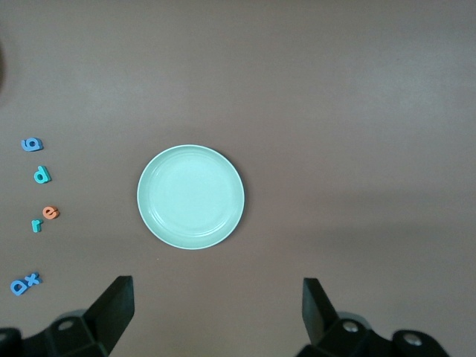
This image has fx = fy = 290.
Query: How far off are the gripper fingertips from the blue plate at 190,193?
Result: 0.398 metres
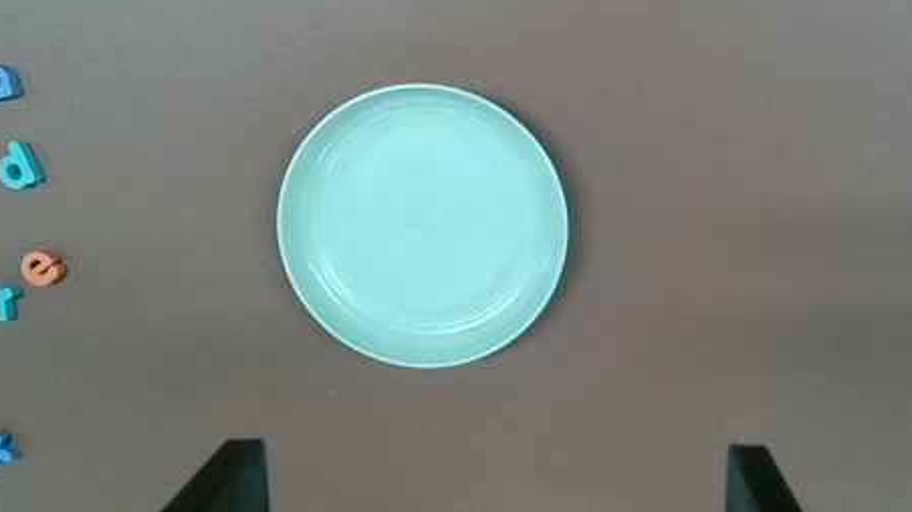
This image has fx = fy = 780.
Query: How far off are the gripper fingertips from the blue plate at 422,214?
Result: 0.398 metres
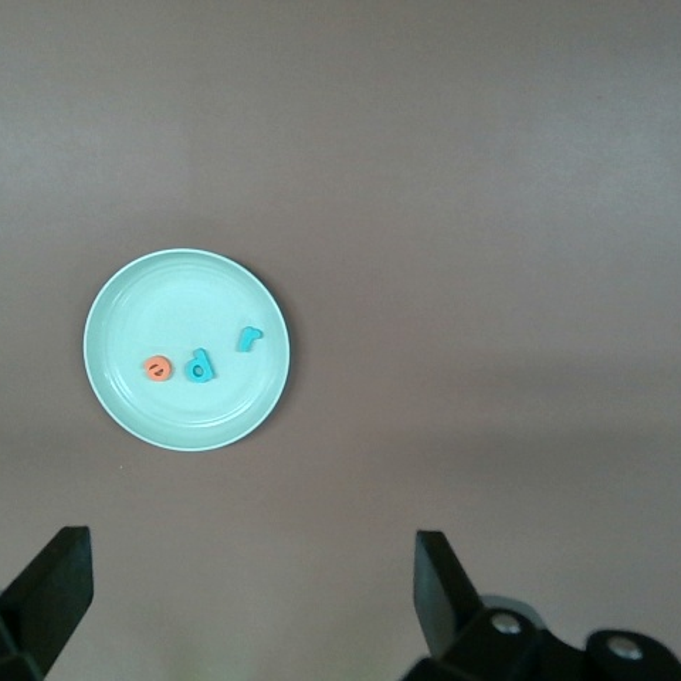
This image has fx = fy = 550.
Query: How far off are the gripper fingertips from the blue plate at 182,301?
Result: 0.400 metres
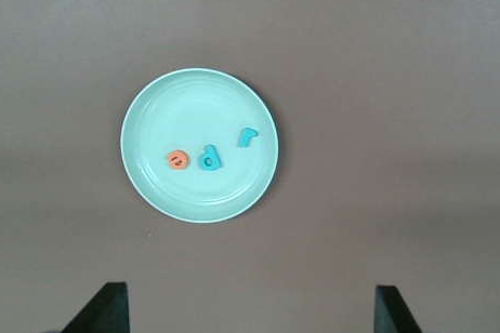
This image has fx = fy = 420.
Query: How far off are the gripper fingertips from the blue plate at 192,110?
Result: 0.400 metres
